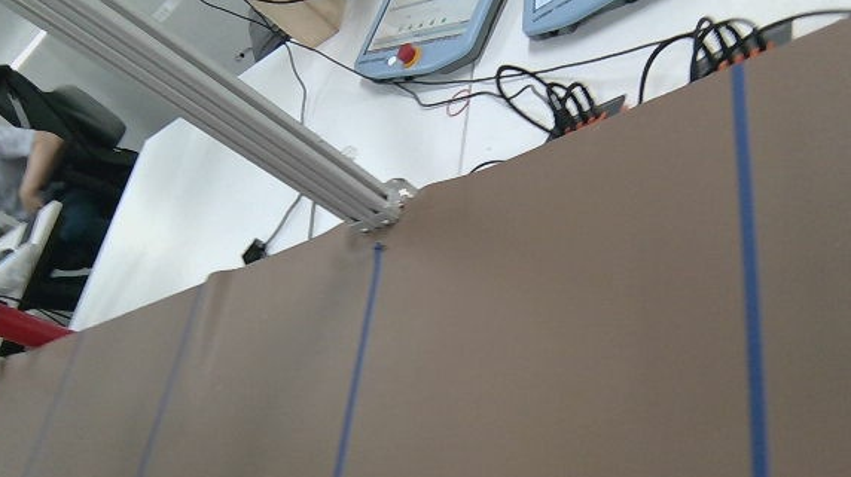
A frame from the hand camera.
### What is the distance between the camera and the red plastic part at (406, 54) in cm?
119.1 cm.

